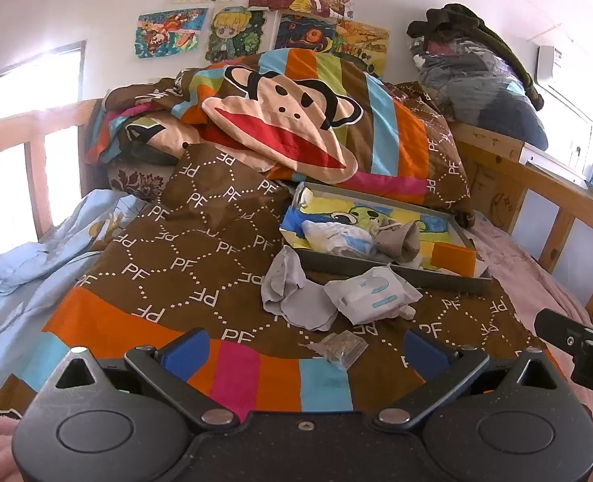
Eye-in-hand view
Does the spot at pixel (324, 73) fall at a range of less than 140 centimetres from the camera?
yes

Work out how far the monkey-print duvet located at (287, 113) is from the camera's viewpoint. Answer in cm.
60.7 centimetres

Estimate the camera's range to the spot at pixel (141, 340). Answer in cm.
25.8 centimetres

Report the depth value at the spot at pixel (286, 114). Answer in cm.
60.6 centimetres

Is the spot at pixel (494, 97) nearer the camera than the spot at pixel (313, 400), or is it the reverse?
the spot at pixel (313, 400)

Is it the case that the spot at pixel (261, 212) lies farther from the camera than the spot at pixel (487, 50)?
no

